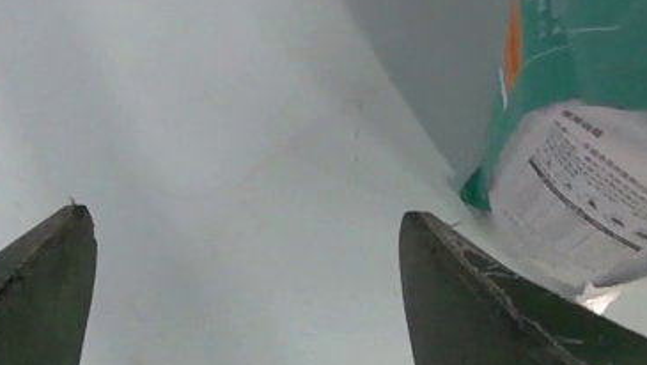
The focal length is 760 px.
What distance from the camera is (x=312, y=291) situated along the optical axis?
449mm

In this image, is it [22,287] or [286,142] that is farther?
[286,142]

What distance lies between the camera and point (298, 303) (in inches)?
17.65

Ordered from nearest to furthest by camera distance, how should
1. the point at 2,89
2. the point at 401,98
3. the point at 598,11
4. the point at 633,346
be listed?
the point at 633,346, the point at 598,11, the point at 401,98, the point at 2,89

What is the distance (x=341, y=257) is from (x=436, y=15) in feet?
0.520

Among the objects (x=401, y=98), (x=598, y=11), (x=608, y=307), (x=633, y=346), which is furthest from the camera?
(x=401, y=98)

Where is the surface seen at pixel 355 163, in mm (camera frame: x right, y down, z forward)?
(18, -12, 459)

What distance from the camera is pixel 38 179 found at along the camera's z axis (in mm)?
483

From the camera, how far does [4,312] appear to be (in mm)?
96

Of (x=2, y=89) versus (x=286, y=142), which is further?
(x=2, y=89)

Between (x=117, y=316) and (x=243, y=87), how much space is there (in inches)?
6.33

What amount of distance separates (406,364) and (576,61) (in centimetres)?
26.7

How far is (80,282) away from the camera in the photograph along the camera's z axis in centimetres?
14.1

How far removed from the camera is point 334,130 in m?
0.464

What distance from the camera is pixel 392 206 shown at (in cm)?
45.2

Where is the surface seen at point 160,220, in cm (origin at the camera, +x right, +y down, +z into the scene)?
(-10.2, 2.3, 46.8)

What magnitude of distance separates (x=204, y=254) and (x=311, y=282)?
0.067 metres

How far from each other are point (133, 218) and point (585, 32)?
331mm

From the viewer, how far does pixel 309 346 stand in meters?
0.444

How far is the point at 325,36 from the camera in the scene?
47.6cm

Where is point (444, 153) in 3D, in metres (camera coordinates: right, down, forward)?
(0.069, -0.018, 0.454)

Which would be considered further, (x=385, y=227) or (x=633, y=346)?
(x=385, y=227)

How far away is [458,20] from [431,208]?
116 mm
